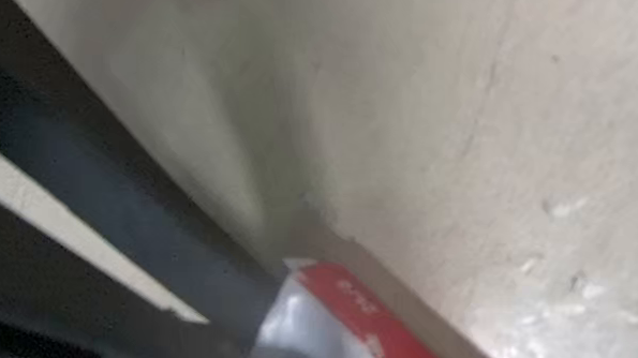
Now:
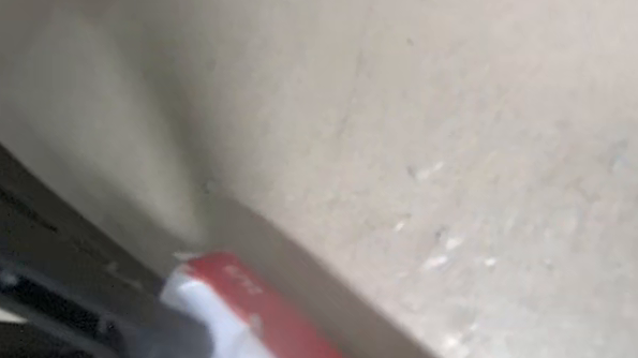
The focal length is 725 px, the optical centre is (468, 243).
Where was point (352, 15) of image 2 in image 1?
[487, 23]
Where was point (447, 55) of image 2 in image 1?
[600, 78]
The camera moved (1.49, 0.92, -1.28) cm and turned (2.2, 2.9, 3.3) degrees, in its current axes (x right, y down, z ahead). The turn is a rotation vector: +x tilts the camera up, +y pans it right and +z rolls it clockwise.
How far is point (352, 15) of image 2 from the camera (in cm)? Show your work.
In image 1: (487, 23)
Lens distortion: small, but non-square pixels can throw off triangulation
Estimated depth ≈ 11.9 cm
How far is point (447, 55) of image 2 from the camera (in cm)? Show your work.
In image 1: (600, 78)
Lens distortion: small, but non-square pixels can throw off triangulation
Estimated depth ≈ 11.1 cm
